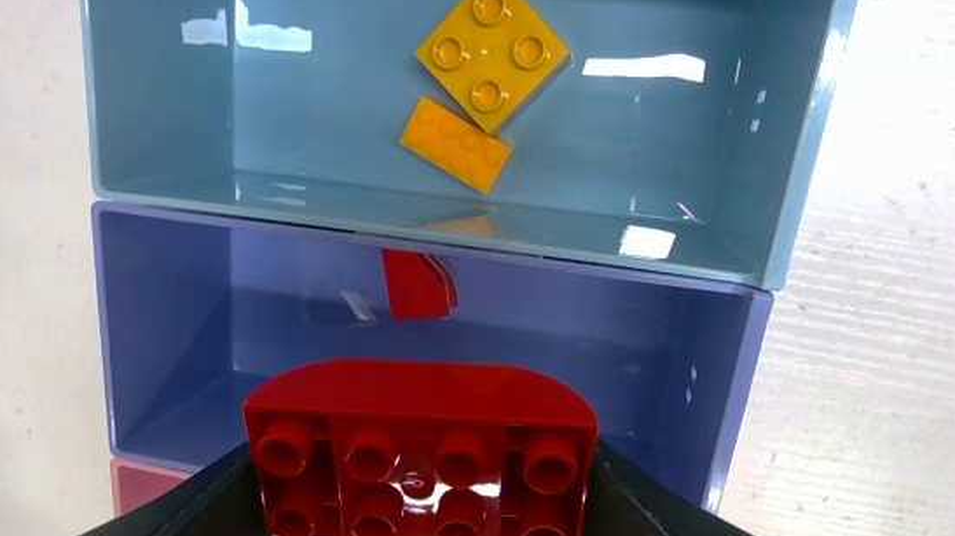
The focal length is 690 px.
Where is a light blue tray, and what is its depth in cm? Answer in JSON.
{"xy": [257, 77], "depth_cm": 22.4}
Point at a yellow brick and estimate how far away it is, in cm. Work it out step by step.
Position in the image: (493, 51)
Edge pixels: (451, 91), (533, 9)
Apparent size = √((533 - 451)² + (91 - 9)²) = 116 px
True size ≈ 3.1 cm
Depth = focal length × true size / apparent size = 690 × 3.1 / 116 = 18.4 cm
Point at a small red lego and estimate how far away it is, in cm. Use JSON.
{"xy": [463, 460], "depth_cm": 12.1}
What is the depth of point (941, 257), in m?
0.203
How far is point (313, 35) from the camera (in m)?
0.216
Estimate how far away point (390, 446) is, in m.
0.119
